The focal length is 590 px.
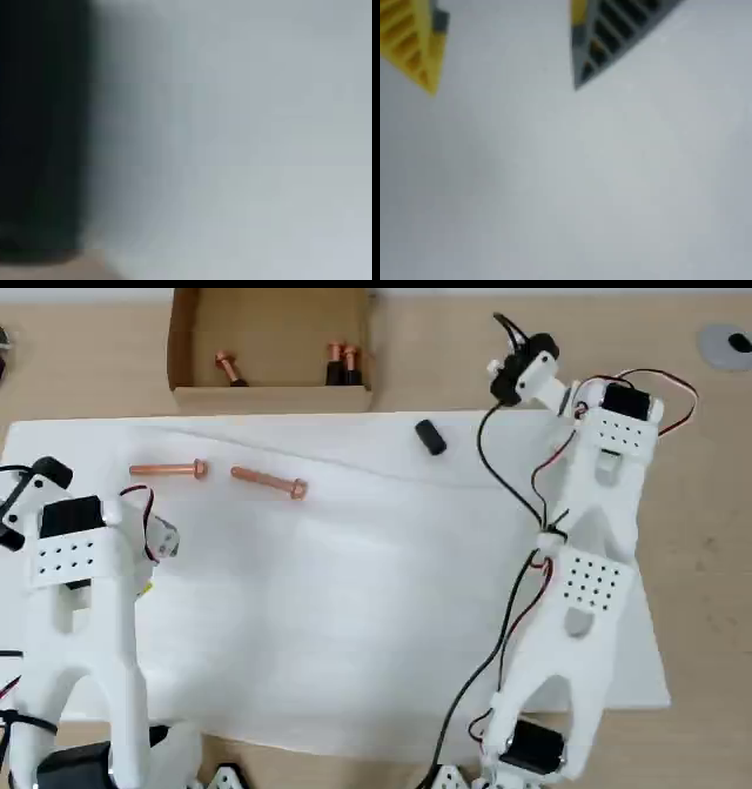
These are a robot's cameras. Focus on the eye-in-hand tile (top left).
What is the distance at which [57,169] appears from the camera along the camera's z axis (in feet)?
0.362

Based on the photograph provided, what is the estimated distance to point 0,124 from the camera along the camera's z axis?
0.352ft

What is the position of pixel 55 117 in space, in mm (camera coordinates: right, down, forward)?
(-24, -4, 111)

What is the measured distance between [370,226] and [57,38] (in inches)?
2.68

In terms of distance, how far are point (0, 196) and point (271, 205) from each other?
0.163ft

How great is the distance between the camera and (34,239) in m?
0.107

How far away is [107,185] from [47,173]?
23 millimetres

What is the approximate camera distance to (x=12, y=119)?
0.108 metres

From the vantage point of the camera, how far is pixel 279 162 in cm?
11.5

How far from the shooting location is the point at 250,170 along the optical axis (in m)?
0.118

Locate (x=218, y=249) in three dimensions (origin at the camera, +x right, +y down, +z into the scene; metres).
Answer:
(0.007, 0.022, 0.120)

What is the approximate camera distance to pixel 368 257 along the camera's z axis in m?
0.106

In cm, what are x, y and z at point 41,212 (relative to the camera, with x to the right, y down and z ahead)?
(-2.5, 1.3, 10.7)

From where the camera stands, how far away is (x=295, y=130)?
4.47 inches

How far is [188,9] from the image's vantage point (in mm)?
122
